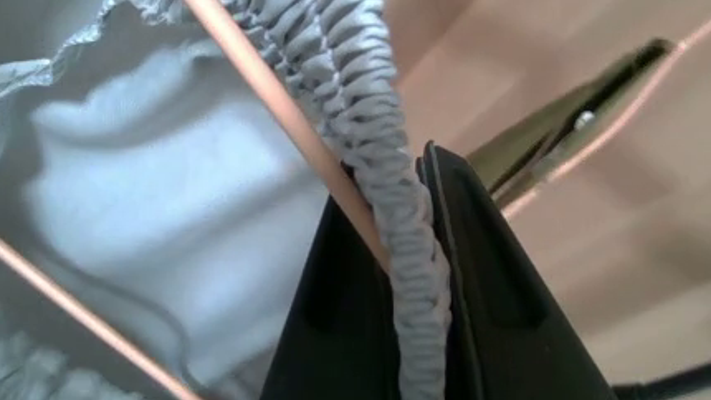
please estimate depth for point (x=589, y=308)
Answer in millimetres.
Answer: ~834 millimetres.
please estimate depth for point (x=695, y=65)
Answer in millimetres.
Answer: ~522 millimetres.
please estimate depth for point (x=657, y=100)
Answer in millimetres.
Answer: ~561 millimetres.
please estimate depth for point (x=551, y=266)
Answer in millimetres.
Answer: ~790 millimetres.
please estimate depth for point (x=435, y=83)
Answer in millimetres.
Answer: ~711 millimetres.
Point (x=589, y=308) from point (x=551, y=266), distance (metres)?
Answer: ~0.112 metres.
